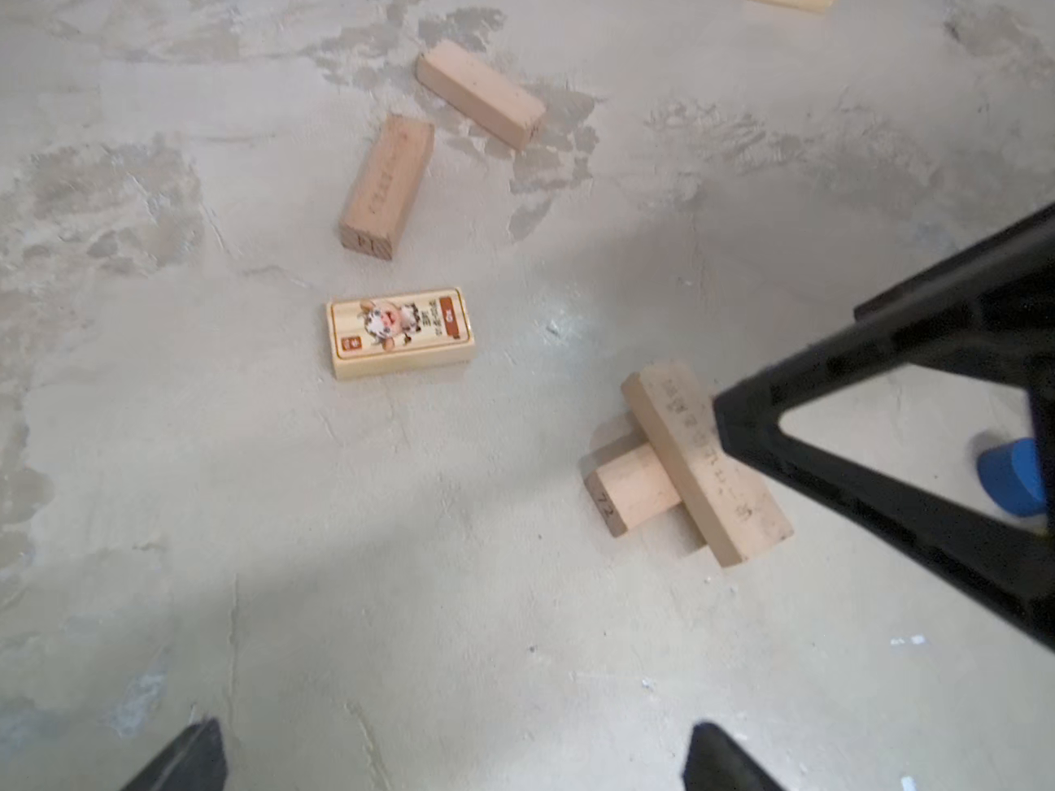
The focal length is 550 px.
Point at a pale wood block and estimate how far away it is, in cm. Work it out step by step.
Location: (451, 70)
Endpoints: (423, 54), (536, 130)
Size in the image = √((536 - 423)² + (130 - 54)²) = 136 px
Real size ≈ 7.6 cm
Distance = focal length · real size / size in the image = 550 · 7.6 / 136 = 30.7 cm
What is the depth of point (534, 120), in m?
0.29
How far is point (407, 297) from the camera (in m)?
0.24
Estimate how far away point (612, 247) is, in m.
0.28
